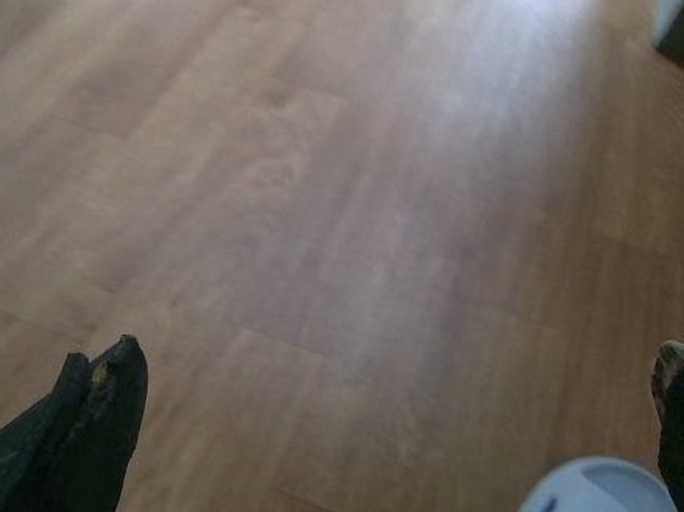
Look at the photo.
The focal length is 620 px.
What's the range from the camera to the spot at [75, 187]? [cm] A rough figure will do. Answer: 64 cm
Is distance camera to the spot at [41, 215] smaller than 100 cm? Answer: Yes
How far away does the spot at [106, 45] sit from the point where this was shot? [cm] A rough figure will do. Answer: 77 cm
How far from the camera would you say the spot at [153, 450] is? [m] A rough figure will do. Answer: 0.50 m
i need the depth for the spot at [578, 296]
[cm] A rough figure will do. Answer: 60 cm
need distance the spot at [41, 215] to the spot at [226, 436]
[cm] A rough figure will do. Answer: 30 cm
